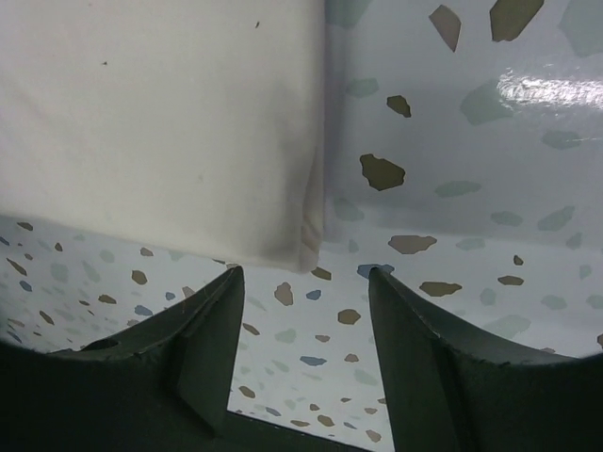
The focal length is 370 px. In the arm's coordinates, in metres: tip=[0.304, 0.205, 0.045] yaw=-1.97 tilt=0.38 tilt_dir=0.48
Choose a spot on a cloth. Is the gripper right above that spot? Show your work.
Cloth: pixel (162, 121)
Going straight down, the gripper lands at: (325, 233)
Gap right in the picture ≈ -0.068 m
Gap up in the picture ≈ 0.050 m
Picture right, in the arm's axes = (cos(yaw), sin(yaw)) = (cos(-1.97), sin(-1.97)) = (-0.389, -0.921)
Picture up, in the arm's axes = (-sin(yaw), cos(yaw)) = (0.921, -0.389)
Move = gap right · picture right + gap up · picture up = -0.068 · (-0.389, -0.921) + 0.050 · (0.921, -0.389) = (0.073, 0.043) m
New position = tip + move = (0.304, 0.205) + (0.073, 0.043) = (0.377, 0.248) m
Length of the move = √(0.073² + 0.043²) = 0.085 m
Lined up (within 0.02 m)? 0.085 ≥ 0.02, so no
